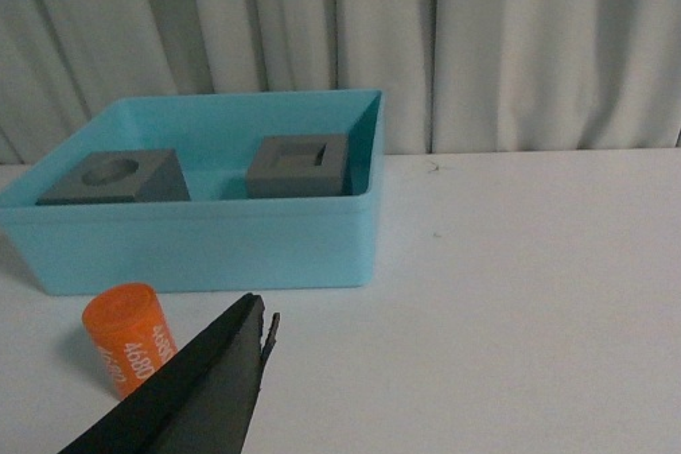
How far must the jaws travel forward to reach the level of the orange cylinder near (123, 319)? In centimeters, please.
Close to 17.8 cm.
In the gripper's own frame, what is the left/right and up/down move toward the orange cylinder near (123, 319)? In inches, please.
The gripper should go 7.9 in left and 7.3 in down.
